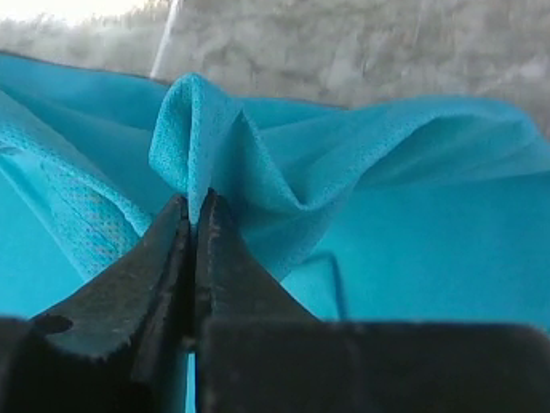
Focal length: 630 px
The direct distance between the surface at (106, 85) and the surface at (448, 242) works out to 146 mm.
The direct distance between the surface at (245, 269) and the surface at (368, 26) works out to 163 mm.
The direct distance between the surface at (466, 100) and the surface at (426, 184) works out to 35 mm.
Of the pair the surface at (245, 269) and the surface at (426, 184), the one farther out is the surface at (426, 184).
